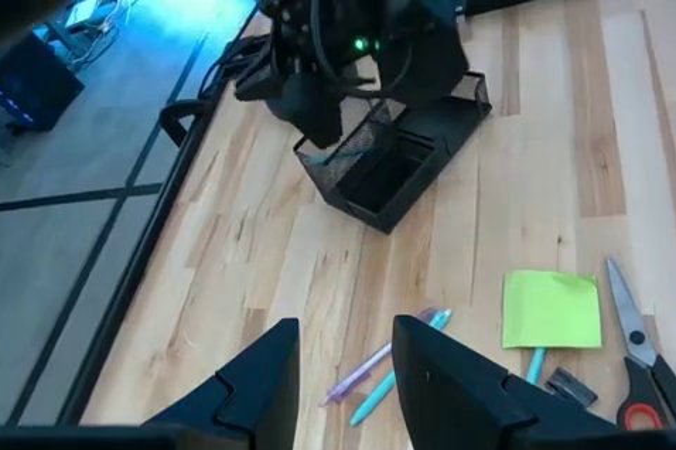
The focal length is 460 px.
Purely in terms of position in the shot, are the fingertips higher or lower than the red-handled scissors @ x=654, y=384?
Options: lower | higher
higher
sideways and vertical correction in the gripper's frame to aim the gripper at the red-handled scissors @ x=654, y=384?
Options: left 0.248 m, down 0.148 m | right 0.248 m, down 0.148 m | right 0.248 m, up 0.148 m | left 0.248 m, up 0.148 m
right 0.248 m, down 0.148 m
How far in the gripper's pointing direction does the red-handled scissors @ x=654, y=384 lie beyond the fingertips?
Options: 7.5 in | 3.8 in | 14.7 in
7.5 in
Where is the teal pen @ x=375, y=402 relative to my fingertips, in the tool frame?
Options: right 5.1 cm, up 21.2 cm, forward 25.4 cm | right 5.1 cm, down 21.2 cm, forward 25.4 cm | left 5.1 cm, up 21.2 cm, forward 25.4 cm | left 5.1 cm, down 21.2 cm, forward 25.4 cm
right 5.1 cm, down 21.2 cm, forward 25.4 cm
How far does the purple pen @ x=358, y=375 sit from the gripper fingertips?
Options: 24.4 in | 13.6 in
13.6 in
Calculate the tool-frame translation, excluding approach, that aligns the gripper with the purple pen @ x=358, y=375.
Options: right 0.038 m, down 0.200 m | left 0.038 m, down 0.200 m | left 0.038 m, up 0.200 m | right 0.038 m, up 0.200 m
right 0.038 m, down 0.200 m
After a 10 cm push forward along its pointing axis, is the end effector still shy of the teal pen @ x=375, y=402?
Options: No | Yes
Yes
